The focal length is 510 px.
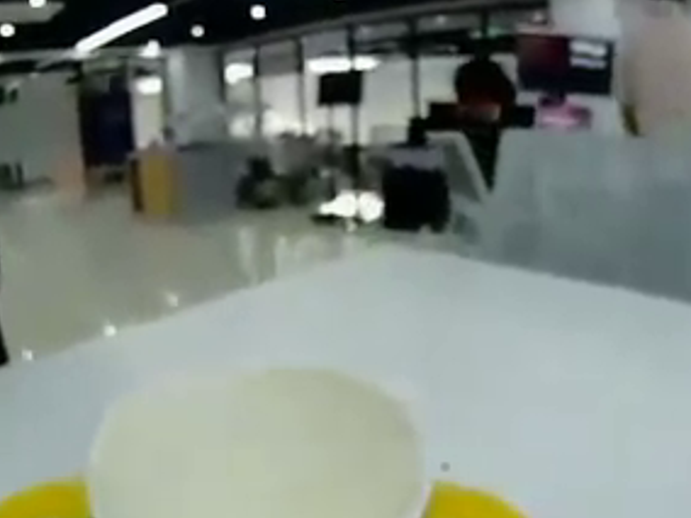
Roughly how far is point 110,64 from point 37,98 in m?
1.012

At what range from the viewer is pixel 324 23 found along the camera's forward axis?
18.315 feet

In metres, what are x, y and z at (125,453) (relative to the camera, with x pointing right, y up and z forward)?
(-0.042, -0.039, 0.090)

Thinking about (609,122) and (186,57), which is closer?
(609,122)

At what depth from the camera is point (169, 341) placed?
638 millimetres

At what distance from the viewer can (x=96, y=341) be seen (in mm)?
625

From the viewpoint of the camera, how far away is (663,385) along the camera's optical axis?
501mm

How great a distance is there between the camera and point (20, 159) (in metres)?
5.280

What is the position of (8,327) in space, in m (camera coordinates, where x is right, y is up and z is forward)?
(-1.968, -0.417, 2.557)

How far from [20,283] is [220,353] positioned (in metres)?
3.504

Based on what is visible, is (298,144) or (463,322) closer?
(463,322)

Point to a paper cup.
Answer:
[256, 516]

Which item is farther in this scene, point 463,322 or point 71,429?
point 463,322

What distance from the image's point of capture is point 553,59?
2526 mm

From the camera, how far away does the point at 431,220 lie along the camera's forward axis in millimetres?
4289

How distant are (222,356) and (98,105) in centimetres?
588.2

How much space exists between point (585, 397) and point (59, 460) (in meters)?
0.519

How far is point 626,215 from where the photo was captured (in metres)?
0.830
